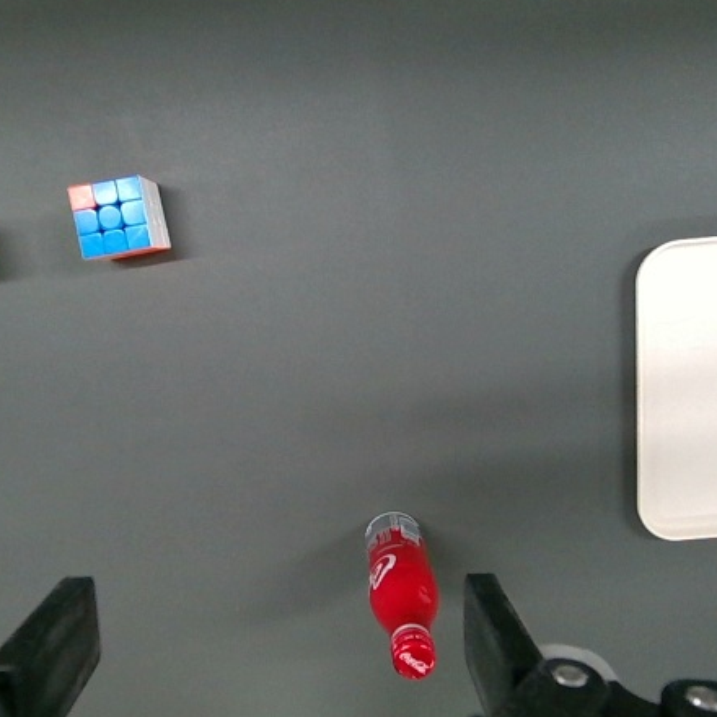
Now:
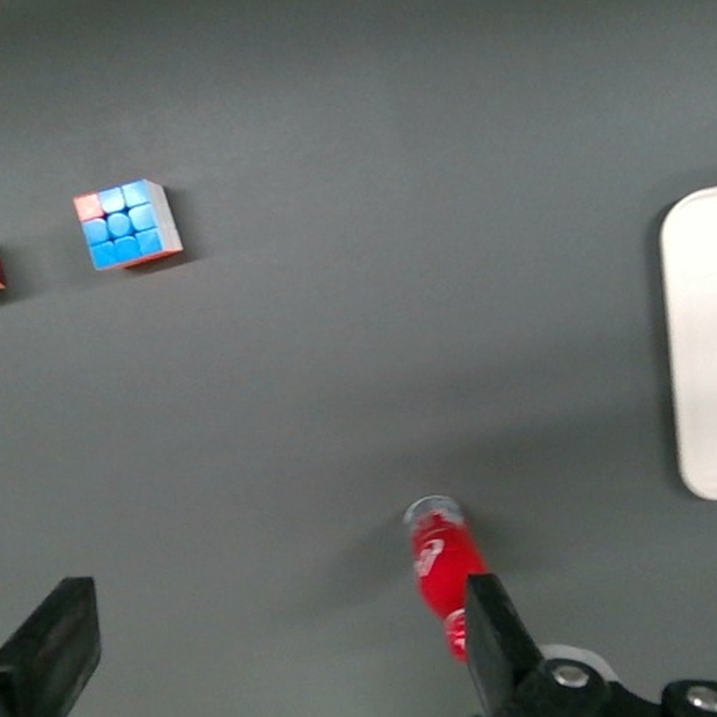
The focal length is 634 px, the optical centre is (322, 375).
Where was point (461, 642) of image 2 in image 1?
[406, 655]
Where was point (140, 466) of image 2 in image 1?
[109, 457]
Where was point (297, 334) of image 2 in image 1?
[275, 341]
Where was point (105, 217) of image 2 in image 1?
[96, 209]
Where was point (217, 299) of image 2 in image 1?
[200, 299]
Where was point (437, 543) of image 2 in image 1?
[391, 558]
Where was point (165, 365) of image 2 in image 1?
[143, 359]
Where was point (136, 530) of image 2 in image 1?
[98, 519]
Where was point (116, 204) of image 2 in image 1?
[109, 197]
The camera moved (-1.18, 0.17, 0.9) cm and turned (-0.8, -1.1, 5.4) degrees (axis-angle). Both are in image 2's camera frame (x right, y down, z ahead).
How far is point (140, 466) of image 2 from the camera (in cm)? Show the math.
Same point in image 1: (109, 457)
Lens distortion: small
Corrected for the turn = (109, 457) rotated by (0.8, 1.1, -5.4) degrees = (131, 466)
Shift in x = 131 - 140 = -9 px, too small to triangulate
Depth ≈ 56.8 cm
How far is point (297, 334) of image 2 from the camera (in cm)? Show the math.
Same point in image 1: (275, 341)
Lens distortion: small
Corrected for the turn = (275, 341) rotated by (0.8, 1.1, -5.4) degrees = (284, 336)
Shift in x = 284 - 297 = -13 px
Pixels from centre = 284 - 322 = -38 px
Depth = (focal length × move right - pixels from centre × move ahead) / shift = (634 × (-1.18) - (-38) × 0.9) / (-13) = (-748.12 - (-34.2)) / (-13) = -713.92 / (-13) = 54.9 cm
